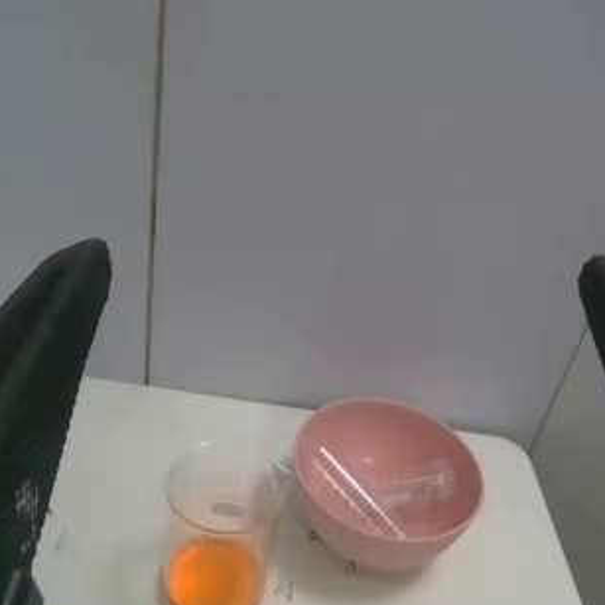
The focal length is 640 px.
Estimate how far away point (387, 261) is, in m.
0.56
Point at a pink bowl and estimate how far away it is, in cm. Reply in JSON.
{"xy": [385, 550], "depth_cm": 44.5}
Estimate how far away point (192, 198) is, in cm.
53.9
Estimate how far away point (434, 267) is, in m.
0.56
